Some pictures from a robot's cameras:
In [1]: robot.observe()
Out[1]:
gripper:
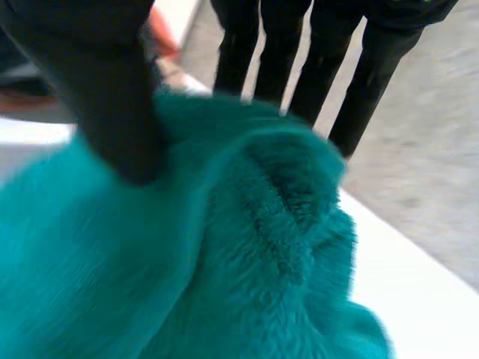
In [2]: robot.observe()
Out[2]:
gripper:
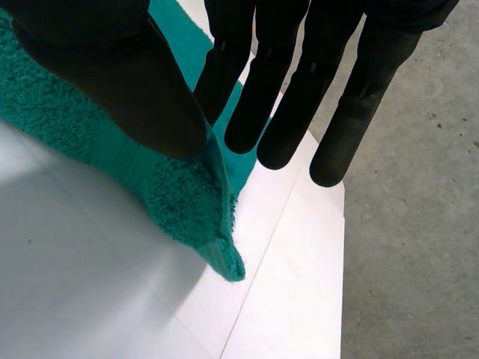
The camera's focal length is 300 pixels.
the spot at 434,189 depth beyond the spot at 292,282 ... 0.322 metres.
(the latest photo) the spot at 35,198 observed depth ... 0.148 metres.
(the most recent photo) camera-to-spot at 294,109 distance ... 0.129 metres.
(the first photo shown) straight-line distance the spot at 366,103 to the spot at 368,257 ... 0.393 metres.
